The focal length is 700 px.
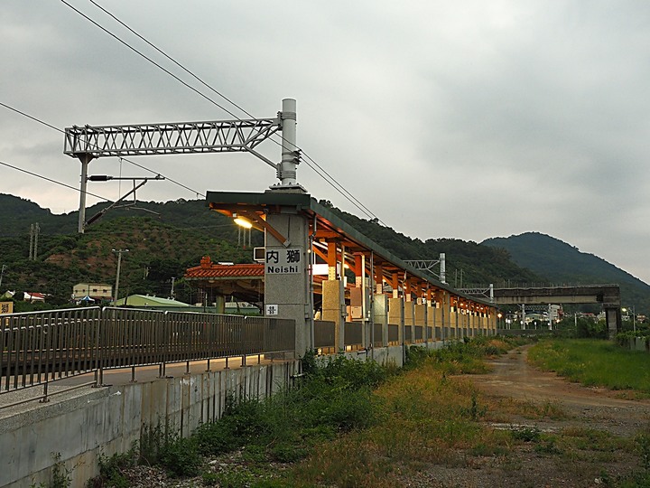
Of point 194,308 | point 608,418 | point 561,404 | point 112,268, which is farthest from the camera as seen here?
point 112,268

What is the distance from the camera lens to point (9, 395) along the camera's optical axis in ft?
25.3

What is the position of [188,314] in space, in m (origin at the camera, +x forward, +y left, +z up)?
(10.92, 2.13, -1.09)

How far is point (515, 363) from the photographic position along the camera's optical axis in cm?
4219

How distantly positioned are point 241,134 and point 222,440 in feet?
37.4

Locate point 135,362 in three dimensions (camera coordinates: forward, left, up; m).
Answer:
(9.21, 2.48, -1.56)

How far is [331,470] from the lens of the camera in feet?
31.5

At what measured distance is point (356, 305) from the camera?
79.2ft

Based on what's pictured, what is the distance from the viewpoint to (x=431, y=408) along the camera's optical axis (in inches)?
622

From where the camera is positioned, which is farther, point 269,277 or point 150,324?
point 269,277

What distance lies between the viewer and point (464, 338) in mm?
57531

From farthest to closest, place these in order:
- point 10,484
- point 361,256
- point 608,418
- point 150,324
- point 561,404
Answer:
point 361,256 > point 561,404 > point 608,418 > point 150,324 > point 10,484

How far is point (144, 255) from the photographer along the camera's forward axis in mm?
65938

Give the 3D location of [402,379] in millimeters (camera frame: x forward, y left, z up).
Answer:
(22703, -2496, -4365)

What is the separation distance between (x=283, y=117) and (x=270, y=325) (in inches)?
279

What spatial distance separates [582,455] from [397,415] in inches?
169

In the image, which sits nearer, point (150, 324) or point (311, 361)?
point (150, 324)

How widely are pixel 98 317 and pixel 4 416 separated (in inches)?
80.5

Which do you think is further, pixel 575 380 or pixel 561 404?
pixel 575 380

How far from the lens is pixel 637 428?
14.7 m

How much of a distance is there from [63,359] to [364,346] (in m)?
17.5

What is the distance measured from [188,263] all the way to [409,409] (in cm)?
4546

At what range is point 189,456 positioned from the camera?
9.54 metres
